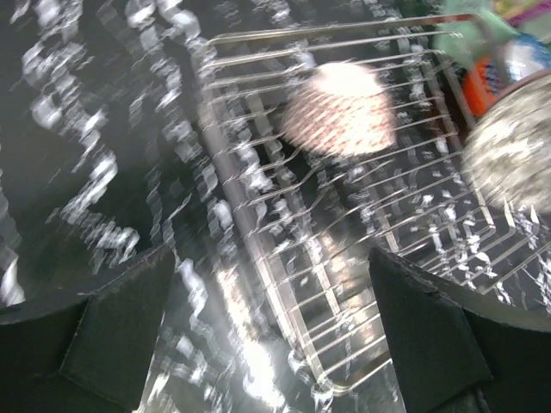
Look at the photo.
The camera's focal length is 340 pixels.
Question: From the camera, how far is point x=90, y=107?
[A] 6.0 inches
[B] 13.1 inches
Answer: B

Question: What distance is point x=411, y=376 from the camera at?
[A] 4.2 inches
[B] 0.4 inches
[C] 2.0 inches
[D] 0.9 inches
Answer: A

Question: Point x=328, y=55 — depth?
[A] 150.6 inches
[B] 74.8 inches
[C] 37.1 inches
[D] 18.4 inches
Answer: D

